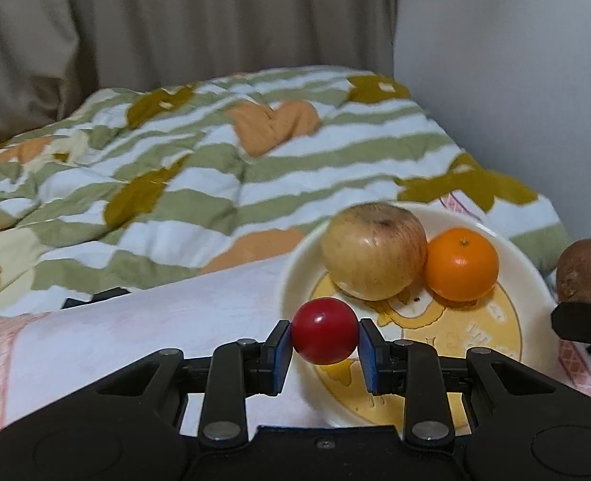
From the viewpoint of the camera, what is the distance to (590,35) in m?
0.401

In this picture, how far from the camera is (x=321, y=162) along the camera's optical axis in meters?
0.722

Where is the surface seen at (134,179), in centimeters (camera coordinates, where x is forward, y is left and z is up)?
(71.4, 35.4, 13.3)

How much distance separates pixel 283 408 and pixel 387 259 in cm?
11.7

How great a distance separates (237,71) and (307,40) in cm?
29.3

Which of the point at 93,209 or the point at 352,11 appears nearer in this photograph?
the point at 93,209

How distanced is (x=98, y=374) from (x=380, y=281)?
0.221m

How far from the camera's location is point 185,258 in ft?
1.751

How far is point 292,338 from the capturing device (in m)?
0.142

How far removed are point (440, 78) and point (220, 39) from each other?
769mm

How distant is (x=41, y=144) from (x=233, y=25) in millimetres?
750

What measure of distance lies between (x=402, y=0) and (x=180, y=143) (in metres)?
0.873

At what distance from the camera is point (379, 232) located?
0.724ft

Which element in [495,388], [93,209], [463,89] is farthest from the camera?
[463,89]

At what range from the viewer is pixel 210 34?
1093 millimetres

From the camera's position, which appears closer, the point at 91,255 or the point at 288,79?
the point at 91,255

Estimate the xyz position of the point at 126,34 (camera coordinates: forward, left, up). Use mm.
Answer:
(986, 607, 717)

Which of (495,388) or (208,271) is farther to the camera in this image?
(208,271)

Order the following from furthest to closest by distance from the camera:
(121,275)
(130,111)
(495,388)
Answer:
1. (130,111)
2. (121,275)
3. (495,388)

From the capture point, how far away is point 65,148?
828 mm

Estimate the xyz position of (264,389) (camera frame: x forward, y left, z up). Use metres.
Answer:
(0.104, 0.010, -0.047)

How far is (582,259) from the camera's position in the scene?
13.4 cm

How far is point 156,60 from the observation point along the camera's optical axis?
44.17 inches
